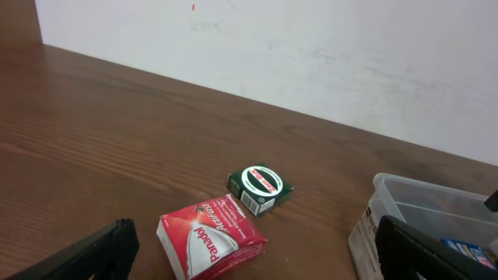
What's the along-axis gap between the gripper tips and the red box at (212, 238)? Reply in plain English. To be level with the red box at (212, 238), the gripper must still advance 9.8 cm.
What's the along-axis gap between the gripper tips and the green box at (258, 187)? Reply in plain English. To be level with the green box at (258, 187), the gripper must still advance 19.3 cm.
Relative to my fingertips, how far to the side is the red box at (212, 238)? Reply in plain English. Measured left/right from the fingertips, the red box at (212, 238) sits 3.7 cm to the left.
What left-right shift would put the TCP in line with the green box at (258, 187)? Reply in plain English. The side offset from the fingertips to the green box at (258, 187) works out to 0.8 cm to the right.
The red box at (212, 238) - up or down from the tool axis in the wrist image? Reply in plain English. In the camera picture, the vertical way to aim at the red box at (212, 238) is down.
